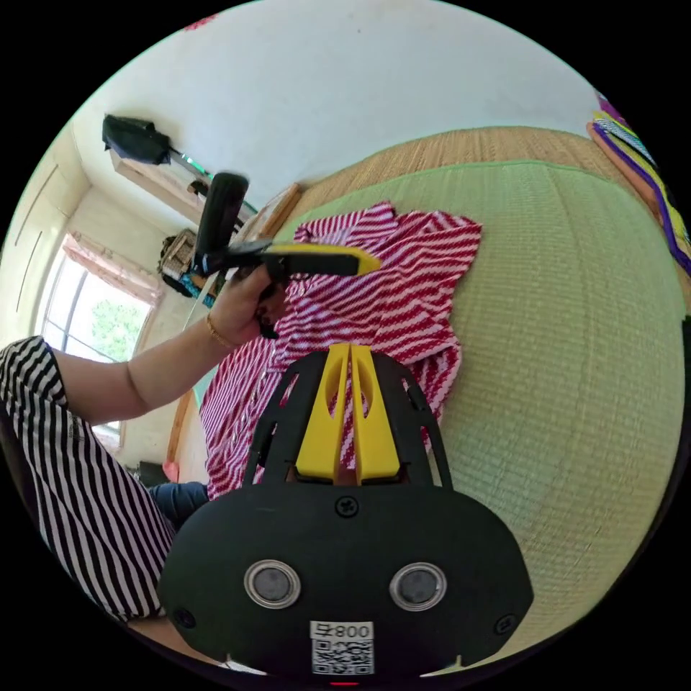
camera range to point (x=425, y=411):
80mm.
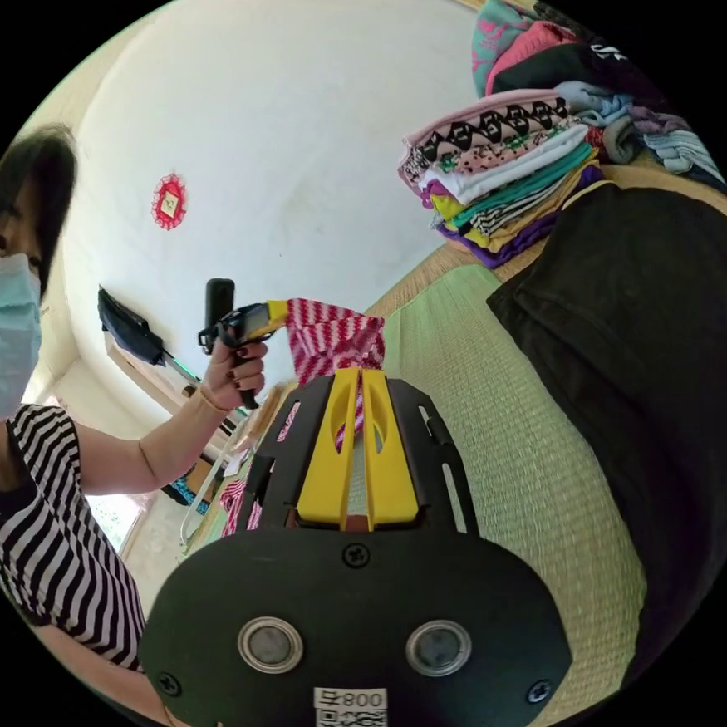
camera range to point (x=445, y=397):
203mm.
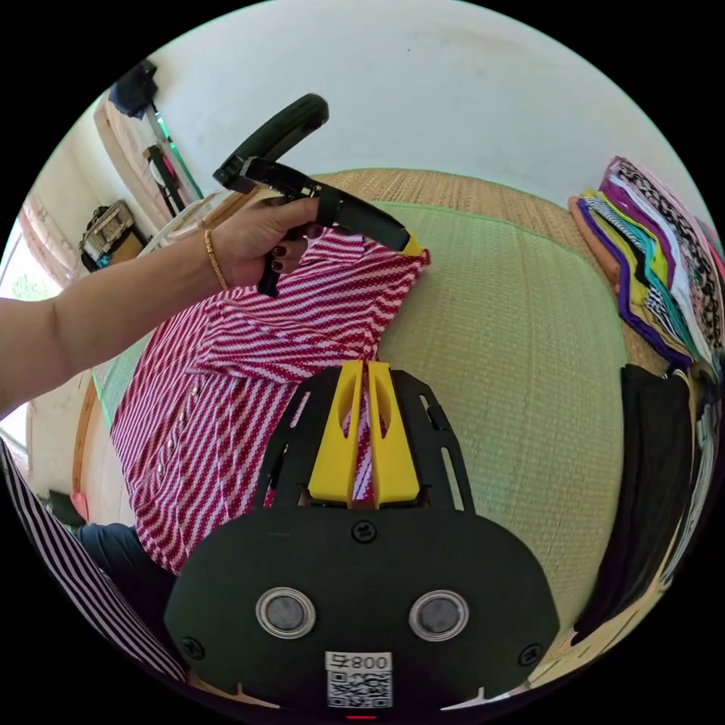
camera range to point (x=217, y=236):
125mm.
